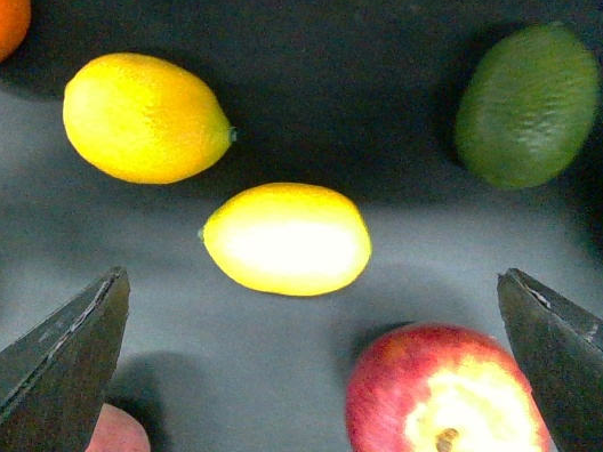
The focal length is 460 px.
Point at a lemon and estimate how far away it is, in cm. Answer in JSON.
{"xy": [284, 237], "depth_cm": 21.4}
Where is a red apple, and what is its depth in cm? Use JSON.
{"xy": [434, 386], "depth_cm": 17.7}
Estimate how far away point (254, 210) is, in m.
0.22
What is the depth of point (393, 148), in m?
0.25
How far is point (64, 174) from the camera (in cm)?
27.9
